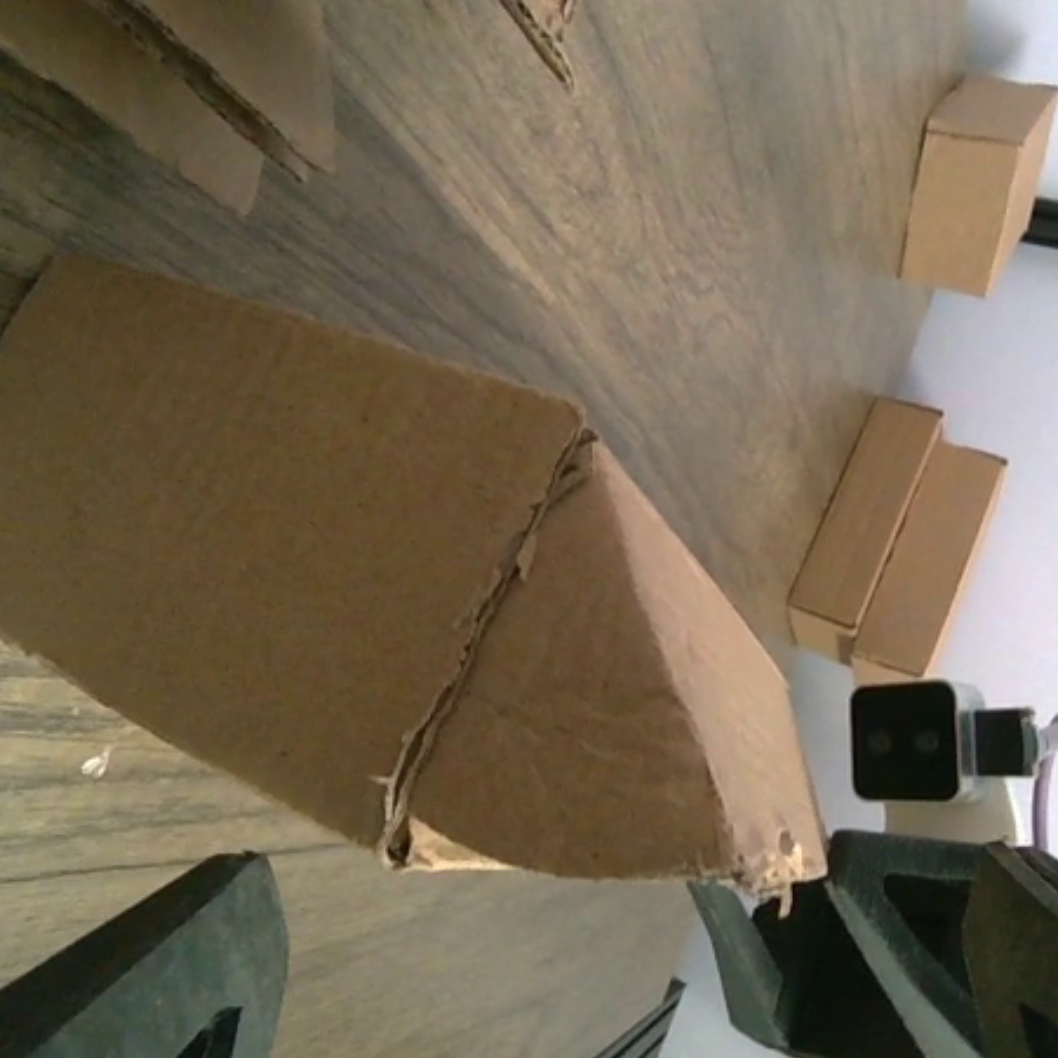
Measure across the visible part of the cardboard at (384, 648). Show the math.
Real span ≈ 5.2 cm
Endpoints: (297, 810), (525, 388)
Apparent span = √((525 − 297)² + (810 − 388)²) = 480 px
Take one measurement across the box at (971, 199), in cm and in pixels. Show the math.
Real span ≈ 13.7 cm
Endpoints: (952, 288), (999, 80)
Apparent span = √((999 − 952)² + (288 − 80)²) = 213 px
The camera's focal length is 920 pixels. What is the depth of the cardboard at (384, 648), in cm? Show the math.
Distance = focal length × real span / apparent span = 920 × 5.2 / 480 = 10.0 cm
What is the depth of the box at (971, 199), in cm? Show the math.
Distance = focal length × real span / apparent span = 920 × 13.7 / 213 = 59.2 cm
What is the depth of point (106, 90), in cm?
11.3
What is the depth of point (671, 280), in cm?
32.2
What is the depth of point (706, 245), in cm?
33.9
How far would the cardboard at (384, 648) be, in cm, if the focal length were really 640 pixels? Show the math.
Distance = focal length × real span / apparent span = 640 × 5.2 / 480 = 6.9 cm
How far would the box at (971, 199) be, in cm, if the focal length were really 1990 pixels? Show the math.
Distance = focal length × real span / apparent span = 1990 × 13.7 / 213 = 128.0 cm
